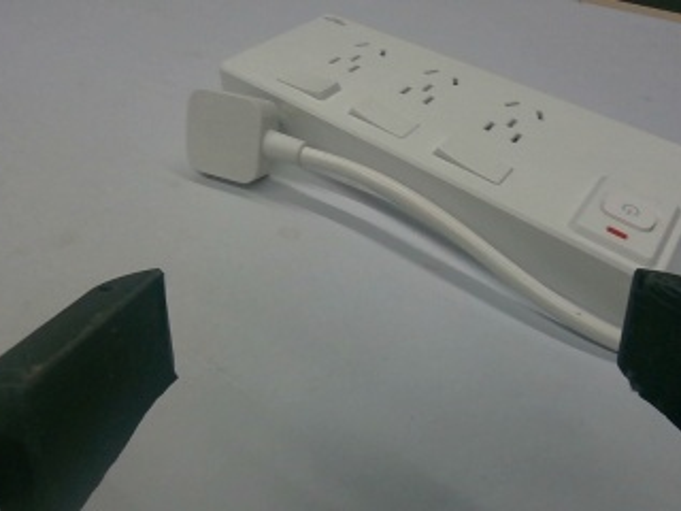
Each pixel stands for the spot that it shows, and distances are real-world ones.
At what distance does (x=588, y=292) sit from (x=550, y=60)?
0.638 ft

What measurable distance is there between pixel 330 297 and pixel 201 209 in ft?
0.235

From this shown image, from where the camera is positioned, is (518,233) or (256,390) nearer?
(256,390)

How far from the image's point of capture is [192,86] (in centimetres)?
26.4

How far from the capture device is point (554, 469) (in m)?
0.130

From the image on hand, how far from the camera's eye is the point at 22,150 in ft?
0.735

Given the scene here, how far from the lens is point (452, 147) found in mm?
185

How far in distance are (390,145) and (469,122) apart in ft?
0.129

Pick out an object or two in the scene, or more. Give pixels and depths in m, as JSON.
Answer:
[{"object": "white plug", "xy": [224, 139], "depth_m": 0.195}, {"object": "white power strip", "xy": [475, 150], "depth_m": 0.186}]

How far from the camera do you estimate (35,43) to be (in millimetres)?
296

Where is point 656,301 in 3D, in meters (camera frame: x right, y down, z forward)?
(0.055, 0.008, 0.079)

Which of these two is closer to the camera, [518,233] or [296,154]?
[518,233]

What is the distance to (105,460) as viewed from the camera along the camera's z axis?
0.070 m

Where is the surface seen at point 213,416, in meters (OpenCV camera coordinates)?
(-0.038, 0.048, 0.140)

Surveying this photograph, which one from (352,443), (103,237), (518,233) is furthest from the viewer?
(103,237)

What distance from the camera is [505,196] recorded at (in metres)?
0.168

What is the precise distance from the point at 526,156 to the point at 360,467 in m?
0.133

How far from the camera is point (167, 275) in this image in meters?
0.175
